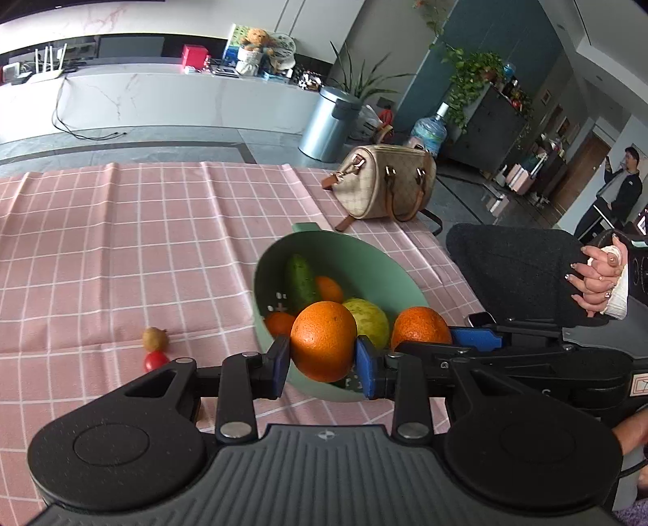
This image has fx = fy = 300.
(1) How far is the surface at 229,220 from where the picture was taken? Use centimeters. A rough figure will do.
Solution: Maybe 41 cm.
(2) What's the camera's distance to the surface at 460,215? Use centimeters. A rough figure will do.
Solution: Close to 196 cm.
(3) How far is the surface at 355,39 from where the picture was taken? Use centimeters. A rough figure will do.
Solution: Roughly 159 cm.
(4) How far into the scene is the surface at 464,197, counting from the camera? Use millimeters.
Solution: Somewhere near 2299 mm.
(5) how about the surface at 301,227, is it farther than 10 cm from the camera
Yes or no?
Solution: Yes
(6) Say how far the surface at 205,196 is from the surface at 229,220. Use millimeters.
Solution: 66 mm or so.
